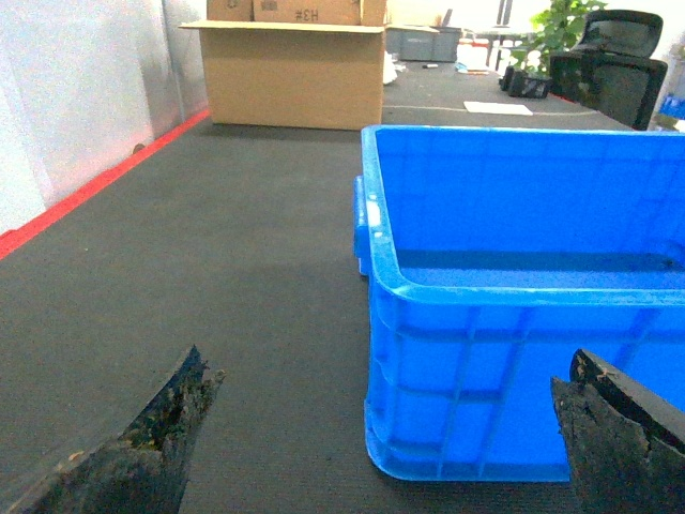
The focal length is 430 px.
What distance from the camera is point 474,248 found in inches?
22.31

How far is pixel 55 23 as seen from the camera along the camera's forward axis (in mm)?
717

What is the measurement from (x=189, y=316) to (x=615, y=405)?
1.449 feet

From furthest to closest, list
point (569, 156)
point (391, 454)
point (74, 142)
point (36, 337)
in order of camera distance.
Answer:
1. point (74, 142)
2. point (569, 156)
3. point (36, 337)
4. point (391, 454)

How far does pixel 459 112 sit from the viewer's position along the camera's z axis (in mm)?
1359

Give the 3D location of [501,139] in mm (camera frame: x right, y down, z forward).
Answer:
(170, -146, 492)

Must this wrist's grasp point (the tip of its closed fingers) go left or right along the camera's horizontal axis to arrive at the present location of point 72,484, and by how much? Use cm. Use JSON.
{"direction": "left", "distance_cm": 5.2}

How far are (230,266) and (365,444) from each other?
0.306 metres

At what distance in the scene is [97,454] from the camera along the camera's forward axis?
0.071 meters

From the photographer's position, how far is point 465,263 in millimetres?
546

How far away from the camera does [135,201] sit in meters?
0.722

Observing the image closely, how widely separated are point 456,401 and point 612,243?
0.425 m

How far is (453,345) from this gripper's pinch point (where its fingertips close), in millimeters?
148

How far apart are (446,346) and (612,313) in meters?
0.087

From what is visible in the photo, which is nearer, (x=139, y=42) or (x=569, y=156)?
(x=569, y=156)

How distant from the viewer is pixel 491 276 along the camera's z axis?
0.527 m

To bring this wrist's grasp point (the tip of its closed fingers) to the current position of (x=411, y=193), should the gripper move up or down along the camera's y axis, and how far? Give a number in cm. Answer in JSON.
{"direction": "up", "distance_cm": 11.3}

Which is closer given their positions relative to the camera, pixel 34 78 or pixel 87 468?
pixel 87 468

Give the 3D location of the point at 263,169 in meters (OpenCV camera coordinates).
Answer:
(-0.176, -0.194, 0.860)

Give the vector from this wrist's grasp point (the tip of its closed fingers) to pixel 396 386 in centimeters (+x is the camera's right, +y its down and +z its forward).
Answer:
(1.8, 4.9, 16.1)

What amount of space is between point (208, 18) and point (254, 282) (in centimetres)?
83.7

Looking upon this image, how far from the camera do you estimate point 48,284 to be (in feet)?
1.684

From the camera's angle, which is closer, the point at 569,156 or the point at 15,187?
the point at 569,156

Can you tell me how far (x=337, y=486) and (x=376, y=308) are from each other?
0.147m

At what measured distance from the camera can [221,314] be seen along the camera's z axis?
46.6cm

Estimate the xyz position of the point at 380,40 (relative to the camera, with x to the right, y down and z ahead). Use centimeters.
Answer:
(6.6, -53.1, 100.4)

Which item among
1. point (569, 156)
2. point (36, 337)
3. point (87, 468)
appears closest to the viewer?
point (87, 468)
